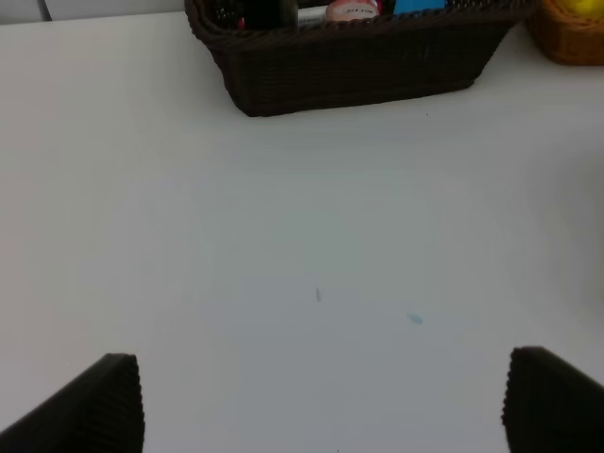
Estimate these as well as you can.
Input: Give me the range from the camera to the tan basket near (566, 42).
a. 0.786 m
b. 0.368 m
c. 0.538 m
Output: c. 0.538 m
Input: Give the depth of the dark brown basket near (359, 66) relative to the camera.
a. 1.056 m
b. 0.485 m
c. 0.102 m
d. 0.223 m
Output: b. 0.485 m
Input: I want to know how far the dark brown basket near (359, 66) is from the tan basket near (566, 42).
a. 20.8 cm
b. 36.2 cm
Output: a. 20.8 cm
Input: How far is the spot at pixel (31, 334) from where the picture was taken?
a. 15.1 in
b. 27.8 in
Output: a. 15.1 in
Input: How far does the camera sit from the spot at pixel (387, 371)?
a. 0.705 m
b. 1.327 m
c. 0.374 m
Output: c. 0.374 m
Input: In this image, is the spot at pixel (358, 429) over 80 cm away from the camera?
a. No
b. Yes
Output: a. No
